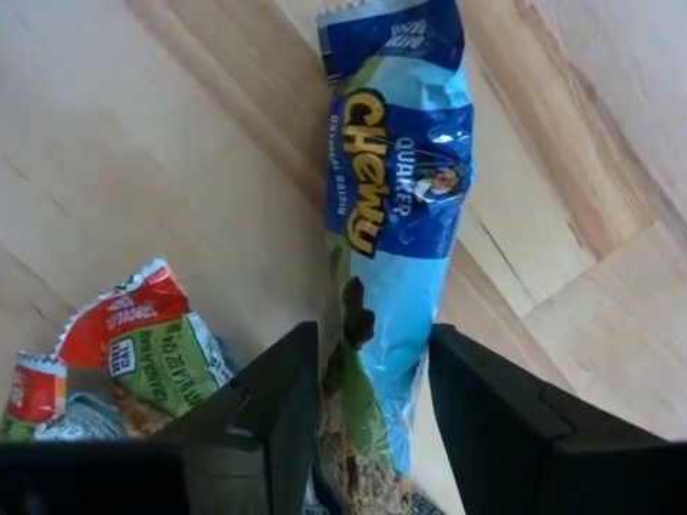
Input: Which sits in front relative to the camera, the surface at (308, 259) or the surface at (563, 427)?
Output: The surface at (563, 427)
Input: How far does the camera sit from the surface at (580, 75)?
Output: 11 cm
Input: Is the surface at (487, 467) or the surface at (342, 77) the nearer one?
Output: The surface at (487, 467)
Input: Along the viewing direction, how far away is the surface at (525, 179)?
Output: 12 cm
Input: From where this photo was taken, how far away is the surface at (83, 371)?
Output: 11 cm
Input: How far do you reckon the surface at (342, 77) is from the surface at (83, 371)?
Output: 9 cm
